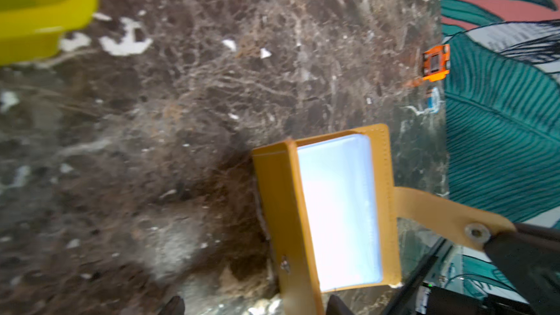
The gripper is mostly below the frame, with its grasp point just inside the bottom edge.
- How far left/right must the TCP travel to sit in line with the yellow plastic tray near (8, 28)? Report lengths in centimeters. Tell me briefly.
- I'd say 5.5 centimetres to the left.
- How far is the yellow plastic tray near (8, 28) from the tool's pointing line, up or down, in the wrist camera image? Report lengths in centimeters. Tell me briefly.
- Roughly 9.5 centimetres up.
